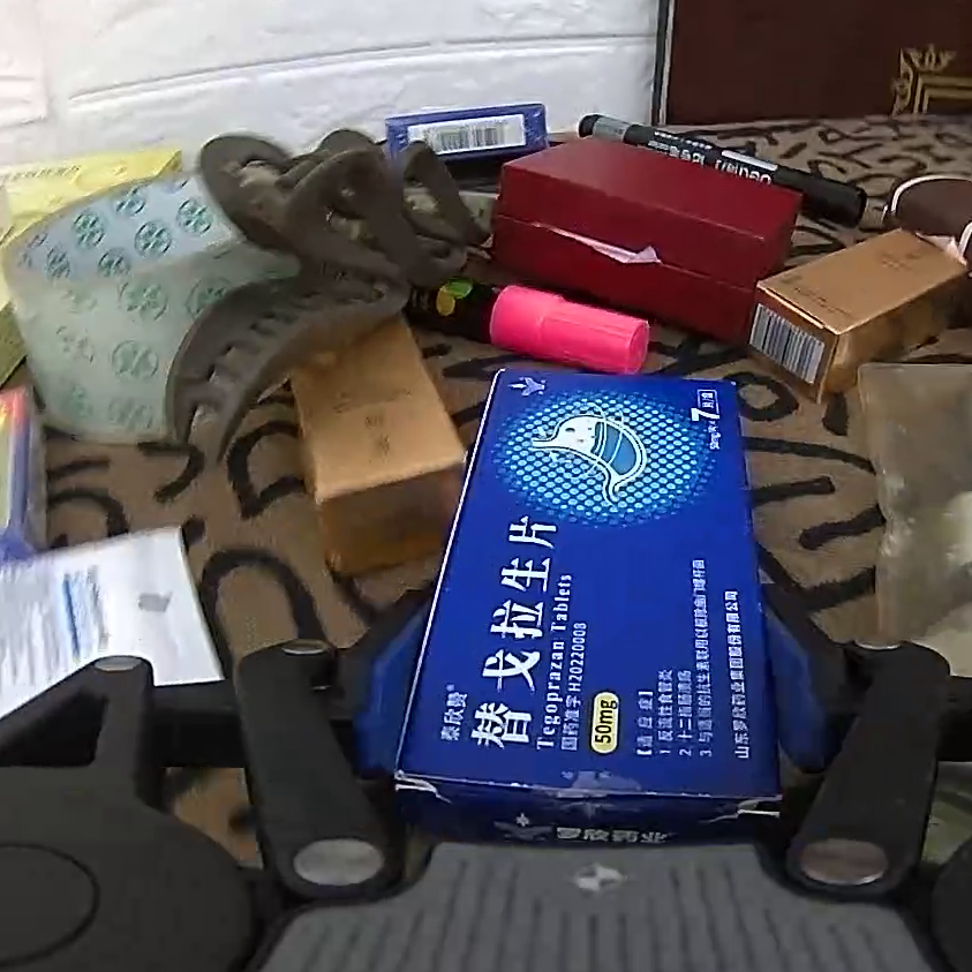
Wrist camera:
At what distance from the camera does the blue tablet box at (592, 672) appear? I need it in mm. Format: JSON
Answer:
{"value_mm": 114}
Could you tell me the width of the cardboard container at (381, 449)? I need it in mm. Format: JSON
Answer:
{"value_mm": 34}
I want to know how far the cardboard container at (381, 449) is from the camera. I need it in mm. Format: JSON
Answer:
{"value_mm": 182}
